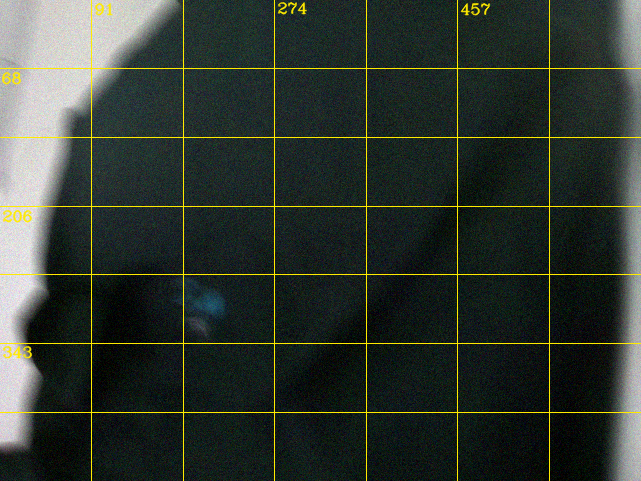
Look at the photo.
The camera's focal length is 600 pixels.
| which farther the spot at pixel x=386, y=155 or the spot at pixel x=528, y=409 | spot at pixel x=386, y=155 |
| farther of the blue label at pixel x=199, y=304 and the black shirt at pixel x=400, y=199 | blue label |
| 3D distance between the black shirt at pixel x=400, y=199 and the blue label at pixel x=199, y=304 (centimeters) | 16 |
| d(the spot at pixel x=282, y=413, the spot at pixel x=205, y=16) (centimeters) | 30 |
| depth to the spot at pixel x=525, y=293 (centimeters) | 21 |
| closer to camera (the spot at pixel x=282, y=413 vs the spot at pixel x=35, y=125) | spot at pixel x=282, y=413 |
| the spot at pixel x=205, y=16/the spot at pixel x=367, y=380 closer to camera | spot at pixel x=367, y=380 |
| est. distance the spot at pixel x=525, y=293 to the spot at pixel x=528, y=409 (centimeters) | 4 |
